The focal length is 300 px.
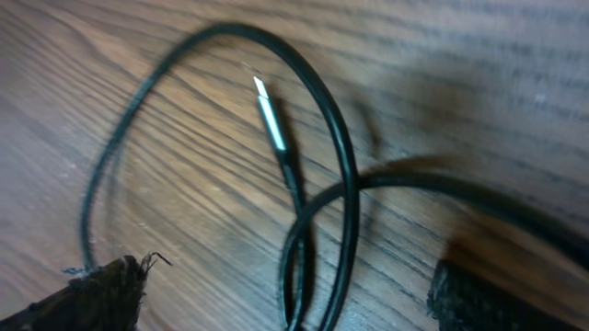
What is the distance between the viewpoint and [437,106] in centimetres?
9.6

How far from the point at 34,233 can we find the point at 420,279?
0.257m

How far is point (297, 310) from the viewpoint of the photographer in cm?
12.5

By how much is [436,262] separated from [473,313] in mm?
27

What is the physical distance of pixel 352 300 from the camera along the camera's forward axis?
0.383 ft

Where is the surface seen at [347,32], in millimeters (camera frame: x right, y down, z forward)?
(20, -46, 105)

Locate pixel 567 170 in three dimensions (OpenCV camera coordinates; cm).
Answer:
(7.8, 0.2, 8.4)

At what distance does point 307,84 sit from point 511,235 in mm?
83

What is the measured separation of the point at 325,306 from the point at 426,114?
8.4cm

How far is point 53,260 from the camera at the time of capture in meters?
0.208

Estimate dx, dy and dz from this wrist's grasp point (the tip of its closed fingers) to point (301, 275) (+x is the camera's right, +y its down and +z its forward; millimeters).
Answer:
(4, 11, 28)

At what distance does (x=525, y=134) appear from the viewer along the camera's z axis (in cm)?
8.7

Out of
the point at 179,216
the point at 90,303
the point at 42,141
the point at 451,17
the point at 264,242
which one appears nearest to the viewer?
the point at 90,303

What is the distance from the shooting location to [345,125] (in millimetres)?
107

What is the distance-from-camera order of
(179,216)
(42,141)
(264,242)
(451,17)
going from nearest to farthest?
(451,17), (264,242), (179,216), (42,141)

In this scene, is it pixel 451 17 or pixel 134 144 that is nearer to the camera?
pixel 451 17

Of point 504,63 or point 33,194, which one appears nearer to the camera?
point 504,63

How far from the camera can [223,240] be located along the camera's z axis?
0.141 m

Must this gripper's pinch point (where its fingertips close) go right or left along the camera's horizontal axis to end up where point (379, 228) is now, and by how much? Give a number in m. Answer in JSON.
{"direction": "right", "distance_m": 0.032}

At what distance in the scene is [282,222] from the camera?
4.95 inches

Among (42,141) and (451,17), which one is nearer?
(451,17)

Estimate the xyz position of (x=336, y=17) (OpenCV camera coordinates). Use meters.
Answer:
(0.016, -0.052, 0.106)

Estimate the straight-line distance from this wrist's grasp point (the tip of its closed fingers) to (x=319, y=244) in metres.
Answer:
0.028

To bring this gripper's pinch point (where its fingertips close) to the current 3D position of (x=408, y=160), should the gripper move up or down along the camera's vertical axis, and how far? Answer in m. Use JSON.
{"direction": "up", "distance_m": 0.036}

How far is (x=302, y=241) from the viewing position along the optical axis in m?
0.121

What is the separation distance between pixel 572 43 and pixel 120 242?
0.707 ft

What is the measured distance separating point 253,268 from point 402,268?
65 mm
